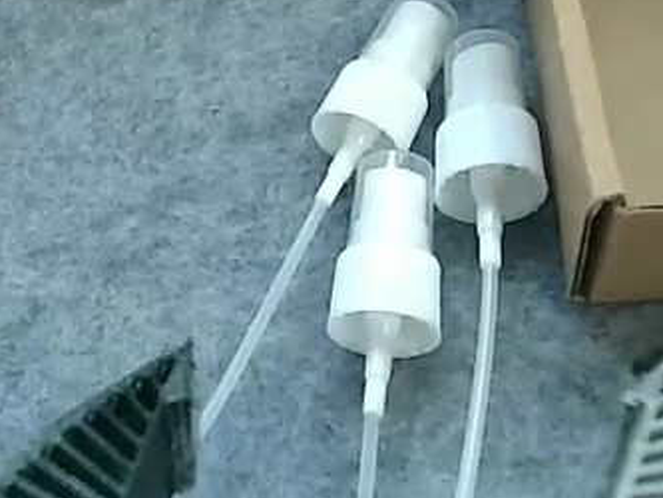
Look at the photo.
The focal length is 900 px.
* **pixel (351, 136) distance from lens (cm):** 20.5
* **pixel (361, 343) distance to camera (cm):** 18.6
* **Distance (pixel (351, 136), pixel (385, 381)) (cm):** 5.7
